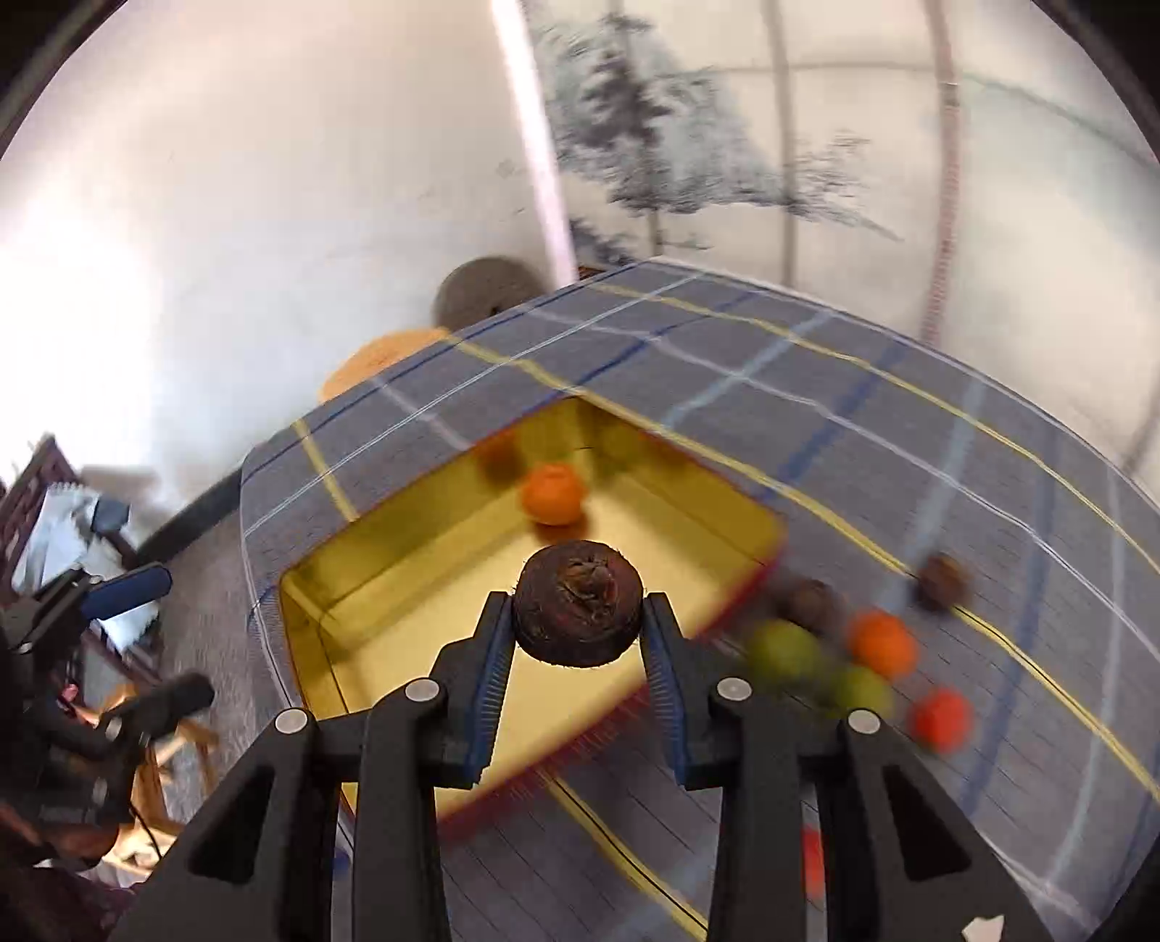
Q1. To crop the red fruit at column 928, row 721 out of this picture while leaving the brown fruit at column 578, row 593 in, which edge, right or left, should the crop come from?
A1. Right

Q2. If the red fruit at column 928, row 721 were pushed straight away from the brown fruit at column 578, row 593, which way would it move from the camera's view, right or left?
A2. Right

